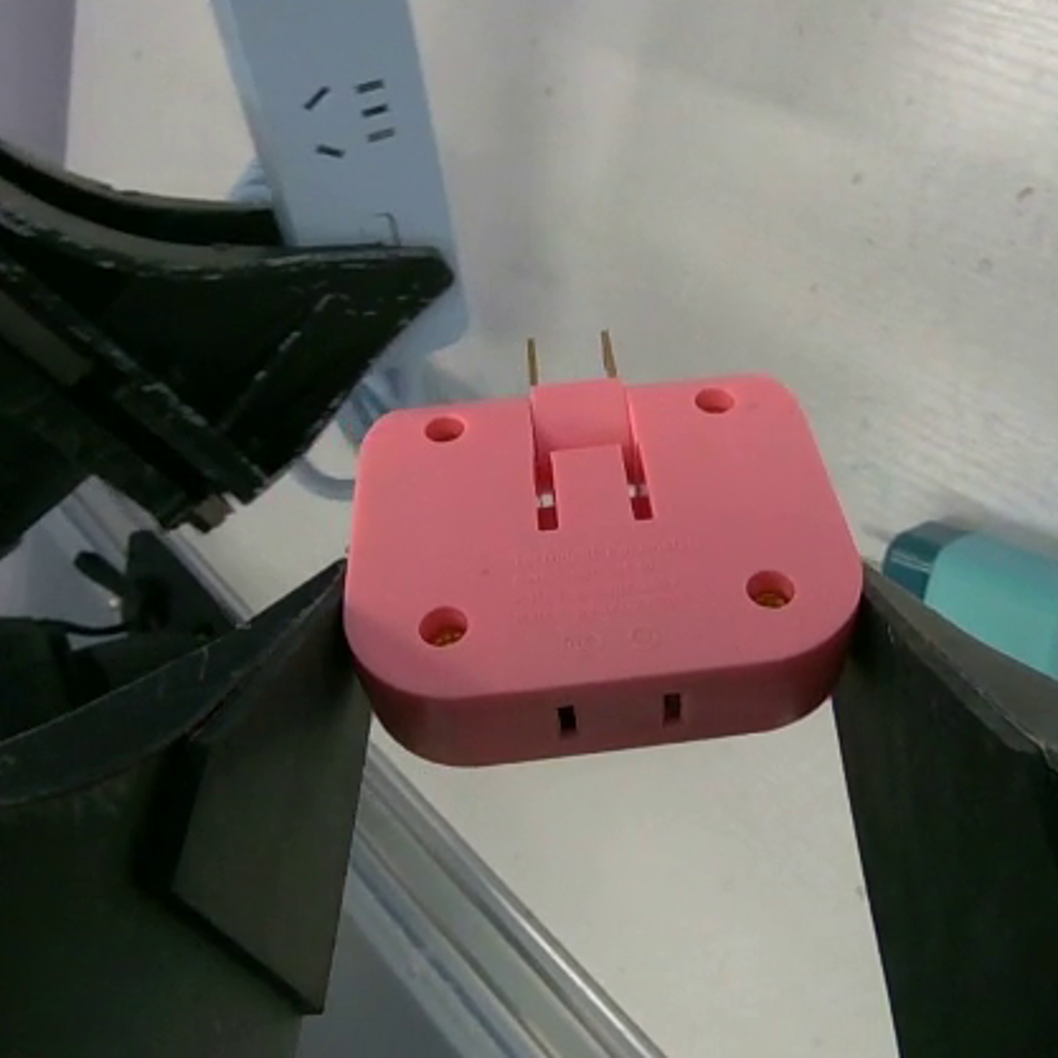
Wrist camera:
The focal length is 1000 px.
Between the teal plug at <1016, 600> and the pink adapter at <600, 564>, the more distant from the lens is the teal plug.
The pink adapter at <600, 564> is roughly 6 cm across.
